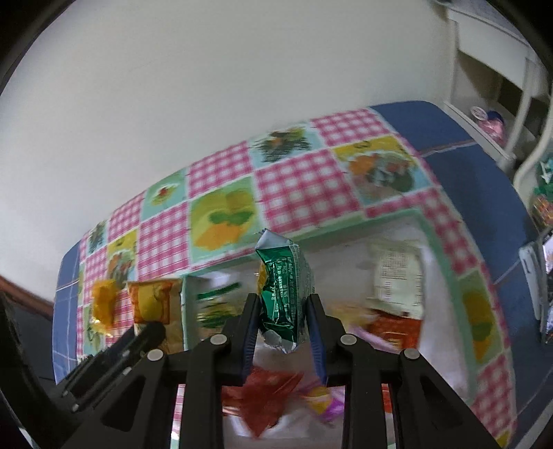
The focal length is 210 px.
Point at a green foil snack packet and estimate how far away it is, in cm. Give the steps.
Position in the image: (283, 287)
Opposite edges: (282, 236), (289, 351)
Size in the image = √((289 - 282)² + (351 - 236)²) = 115 px
Physical size ≈ 6.4 cm
Distance from the camera = focal length · physical size / size in the image = 210 · 6.4 / 115 = 11.7 cm
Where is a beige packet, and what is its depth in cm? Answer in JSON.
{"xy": [155, 303], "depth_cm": 15.4}
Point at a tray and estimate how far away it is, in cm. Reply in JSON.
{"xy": [446, 262], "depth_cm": 17.0}
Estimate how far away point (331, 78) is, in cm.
28.3
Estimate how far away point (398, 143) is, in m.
0.276
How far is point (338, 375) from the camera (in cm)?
6.3
